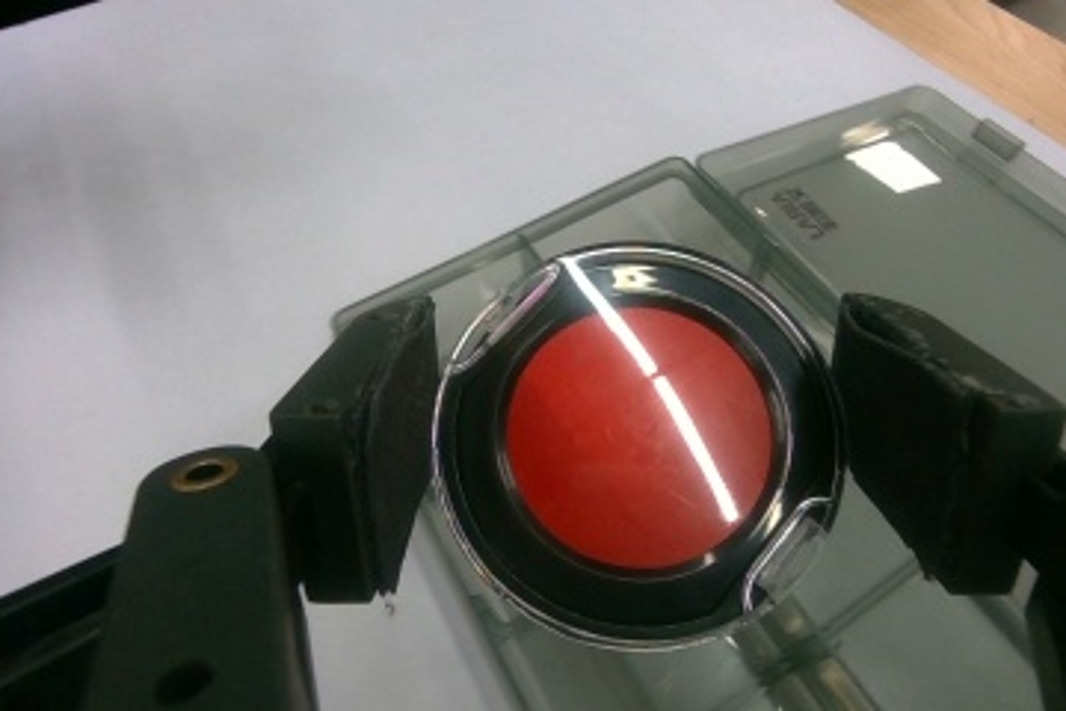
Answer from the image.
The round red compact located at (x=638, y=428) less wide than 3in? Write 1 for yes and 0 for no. 1
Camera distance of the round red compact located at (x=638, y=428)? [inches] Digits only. 3.3
